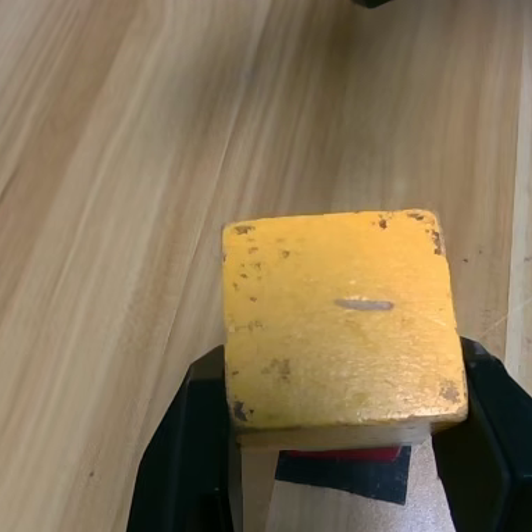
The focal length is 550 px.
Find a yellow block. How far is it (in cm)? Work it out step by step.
Position in the image: (345, 346)
Endpoints: (227, 339), (454, 323)
Apparent size = √((454 − 227)² + (339 − 323)²) = 228 px
Real size ≈ 4.2 cm
Depth = focal length × real size ÷ apparent size = 550 × 4.2 ÷ 228 = 10.1 cm
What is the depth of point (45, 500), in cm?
21.4
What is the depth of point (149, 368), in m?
0.231
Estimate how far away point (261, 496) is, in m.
0.207
